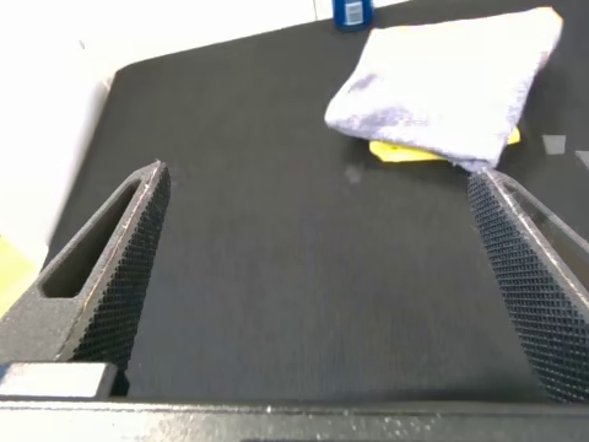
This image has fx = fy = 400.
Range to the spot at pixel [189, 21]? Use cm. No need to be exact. Its depth is about 66 centimetres.
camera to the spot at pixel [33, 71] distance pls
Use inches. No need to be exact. Roughly 21 inches from the viewpoint.
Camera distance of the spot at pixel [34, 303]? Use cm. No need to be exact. It's about 7 centimetres away.
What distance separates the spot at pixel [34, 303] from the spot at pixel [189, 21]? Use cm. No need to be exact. Best guess: 70 centimetres.
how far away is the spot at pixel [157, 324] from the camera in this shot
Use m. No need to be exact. Roughly 0.37 metres.
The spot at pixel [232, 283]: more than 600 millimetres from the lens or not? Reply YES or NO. NO
